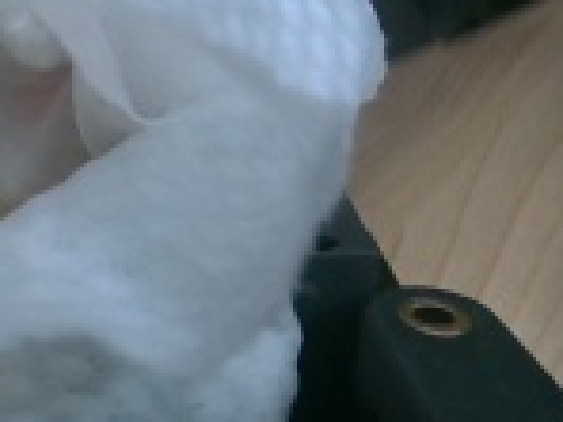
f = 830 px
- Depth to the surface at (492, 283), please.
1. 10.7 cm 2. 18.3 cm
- 2
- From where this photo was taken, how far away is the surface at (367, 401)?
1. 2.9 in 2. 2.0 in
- 1
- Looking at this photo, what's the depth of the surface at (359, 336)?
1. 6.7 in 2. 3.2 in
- 2
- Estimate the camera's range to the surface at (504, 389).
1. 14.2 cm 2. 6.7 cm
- 2
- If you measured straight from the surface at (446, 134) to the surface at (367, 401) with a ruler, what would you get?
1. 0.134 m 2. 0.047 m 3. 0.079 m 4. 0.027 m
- 1
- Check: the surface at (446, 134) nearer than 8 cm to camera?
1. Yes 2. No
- 2
